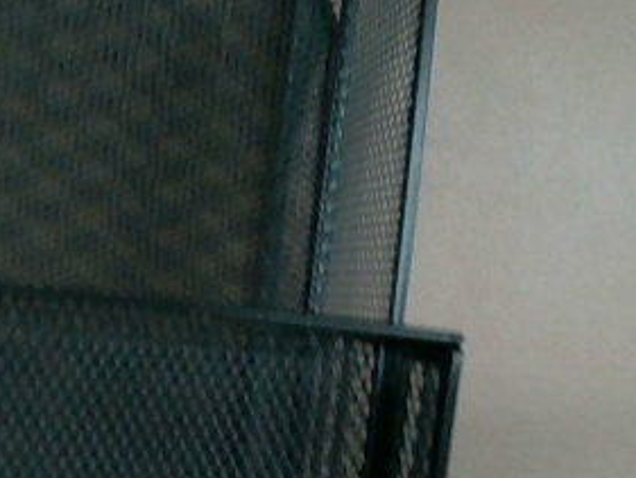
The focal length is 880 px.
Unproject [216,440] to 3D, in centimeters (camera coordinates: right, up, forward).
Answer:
(-3.2, -6.4, 27.4)

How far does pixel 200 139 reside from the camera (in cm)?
32.5

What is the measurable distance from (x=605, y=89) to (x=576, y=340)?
10.1 cm

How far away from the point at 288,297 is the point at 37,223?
0.097 metres

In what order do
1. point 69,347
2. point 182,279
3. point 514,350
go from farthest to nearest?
point 514,350
point 182,279
point 69,347

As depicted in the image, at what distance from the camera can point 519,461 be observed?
36.3 cm

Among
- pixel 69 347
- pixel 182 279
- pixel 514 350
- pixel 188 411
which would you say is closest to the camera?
pixel 69 347

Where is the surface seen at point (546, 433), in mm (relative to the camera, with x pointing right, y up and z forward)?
(92, -80, 368)

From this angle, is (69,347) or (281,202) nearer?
(69,347)

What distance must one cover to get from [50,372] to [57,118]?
0.340ft

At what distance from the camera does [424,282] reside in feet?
1.158

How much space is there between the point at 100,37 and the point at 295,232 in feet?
0.323

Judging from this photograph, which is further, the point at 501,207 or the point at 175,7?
the point at 501,207

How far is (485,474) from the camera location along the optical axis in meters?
0.358

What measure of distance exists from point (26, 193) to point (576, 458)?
0.801ft

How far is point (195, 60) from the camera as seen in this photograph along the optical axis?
326mm

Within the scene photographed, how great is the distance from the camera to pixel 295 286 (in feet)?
1.101

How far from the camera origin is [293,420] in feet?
0.840

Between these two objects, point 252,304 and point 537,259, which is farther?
point 537,259

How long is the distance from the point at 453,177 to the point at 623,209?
0.076m

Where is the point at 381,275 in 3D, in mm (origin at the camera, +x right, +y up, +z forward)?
(15, -9, 220)

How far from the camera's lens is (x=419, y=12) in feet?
0.725

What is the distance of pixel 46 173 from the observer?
306 mm
